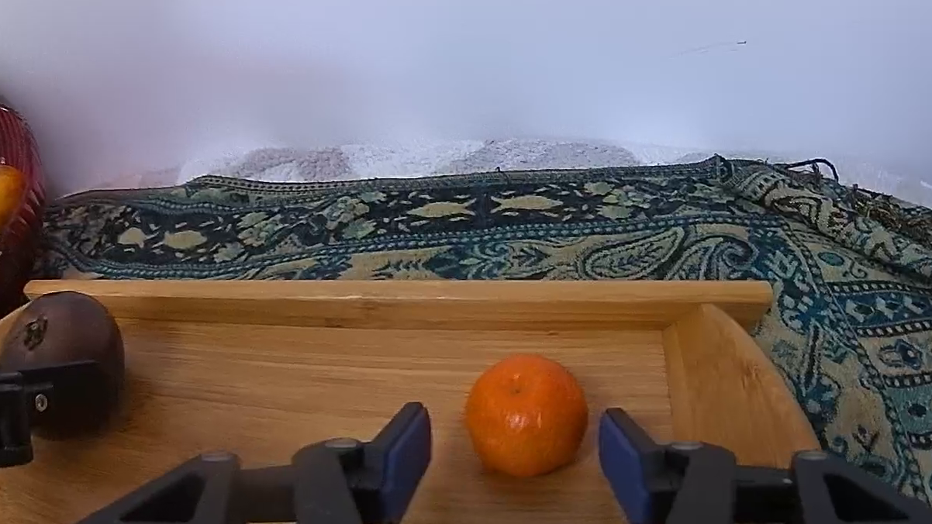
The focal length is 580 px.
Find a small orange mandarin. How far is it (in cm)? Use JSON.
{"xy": [525, 413], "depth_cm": 16.3}
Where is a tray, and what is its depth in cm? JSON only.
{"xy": [367, 356], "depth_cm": 21.6}
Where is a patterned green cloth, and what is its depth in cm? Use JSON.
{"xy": [911, 371], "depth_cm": 20.2}
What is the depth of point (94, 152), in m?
0.440
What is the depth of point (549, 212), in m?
0.312
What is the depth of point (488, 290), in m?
0.219
